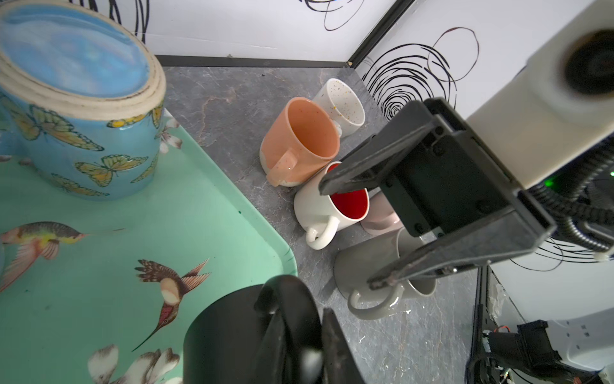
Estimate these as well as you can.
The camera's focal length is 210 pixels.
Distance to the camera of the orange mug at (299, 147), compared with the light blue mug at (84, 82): farther.
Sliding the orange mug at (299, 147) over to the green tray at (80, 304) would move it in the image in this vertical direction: down.
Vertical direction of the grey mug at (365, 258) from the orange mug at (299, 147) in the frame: down
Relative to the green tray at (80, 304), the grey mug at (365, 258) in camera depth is farther.
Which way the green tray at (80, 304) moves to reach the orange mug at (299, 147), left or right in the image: right.
